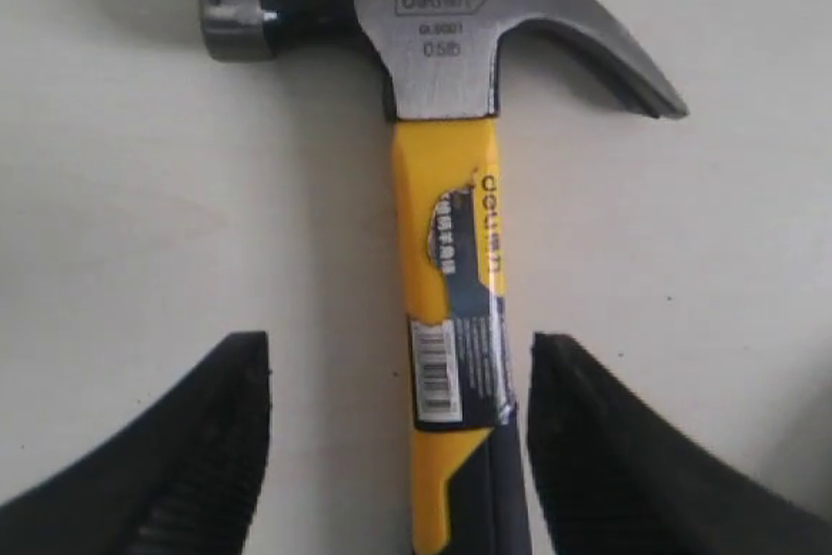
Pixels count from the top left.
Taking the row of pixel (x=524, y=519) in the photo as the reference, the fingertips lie above it.
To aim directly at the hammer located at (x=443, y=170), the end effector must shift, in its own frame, up.
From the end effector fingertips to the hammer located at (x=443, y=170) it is 5.4cm.
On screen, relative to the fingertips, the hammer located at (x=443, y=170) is higher.
